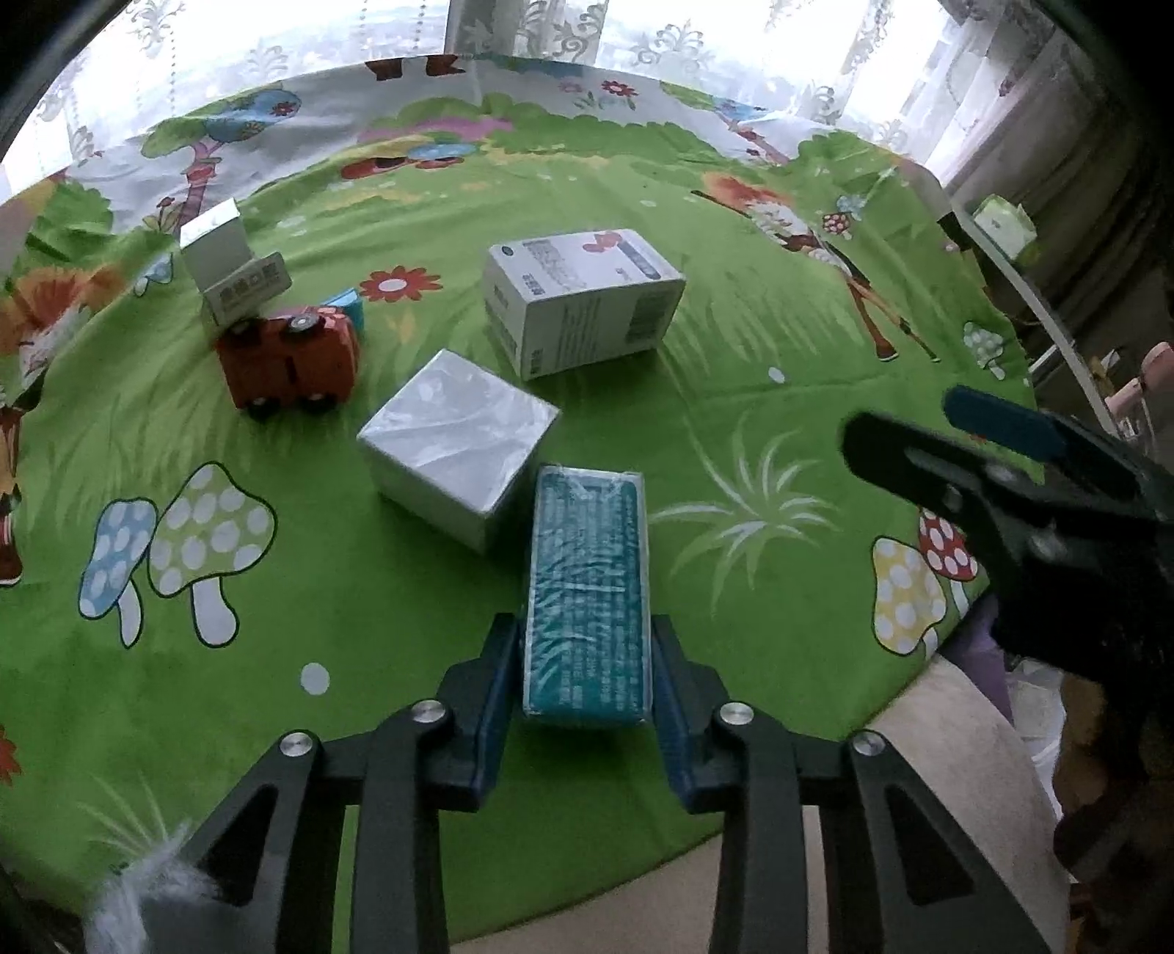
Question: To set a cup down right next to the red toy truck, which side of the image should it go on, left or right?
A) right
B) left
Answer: B) left

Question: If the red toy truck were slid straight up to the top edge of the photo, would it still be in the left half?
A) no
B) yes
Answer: B) yes

